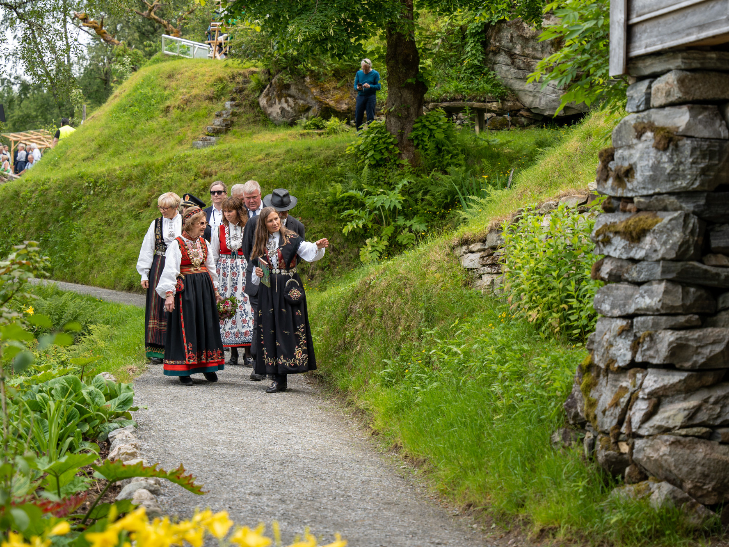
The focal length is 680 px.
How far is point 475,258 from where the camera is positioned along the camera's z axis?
791cm

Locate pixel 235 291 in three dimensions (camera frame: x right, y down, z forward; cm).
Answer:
(-171, 24, 896)

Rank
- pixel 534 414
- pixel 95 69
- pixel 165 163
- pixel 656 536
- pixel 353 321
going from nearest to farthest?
pixel 656 536, pixel 534 414, pixel 353 321, pixel 165 163, pixel 95 69

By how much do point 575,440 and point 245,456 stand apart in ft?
7.89

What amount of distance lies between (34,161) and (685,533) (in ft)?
96.2

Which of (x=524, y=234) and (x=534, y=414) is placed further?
(x=524, y=234)

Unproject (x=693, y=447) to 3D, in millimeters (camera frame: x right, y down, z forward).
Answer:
(1802, 955, 3747)

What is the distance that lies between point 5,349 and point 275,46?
9.49 meters

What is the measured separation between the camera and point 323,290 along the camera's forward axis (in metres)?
12.2

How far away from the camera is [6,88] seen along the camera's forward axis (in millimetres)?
50403

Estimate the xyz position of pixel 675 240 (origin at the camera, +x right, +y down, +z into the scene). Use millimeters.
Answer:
(1764, -189, 3882)

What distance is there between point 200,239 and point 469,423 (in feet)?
13.3

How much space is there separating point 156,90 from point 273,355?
1880 centimetres

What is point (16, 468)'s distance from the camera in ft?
9.50

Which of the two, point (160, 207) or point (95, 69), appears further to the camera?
point (95, 69)

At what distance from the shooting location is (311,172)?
14.5m

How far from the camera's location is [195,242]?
7.70 m

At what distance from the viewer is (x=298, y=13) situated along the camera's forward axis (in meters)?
10.8

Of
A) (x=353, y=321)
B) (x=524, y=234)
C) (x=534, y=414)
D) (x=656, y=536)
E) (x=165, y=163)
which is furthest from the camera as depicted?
(x=165, y=163)

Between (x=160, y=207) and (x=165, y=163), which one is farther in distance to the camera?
(x=165, y=163)

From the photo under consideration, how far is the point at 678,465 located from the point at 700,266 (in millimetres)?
1115

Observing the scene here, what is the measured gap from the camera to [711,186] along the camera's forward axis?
3891 mm

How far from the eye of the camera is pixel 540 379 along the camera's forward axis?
5097 mm
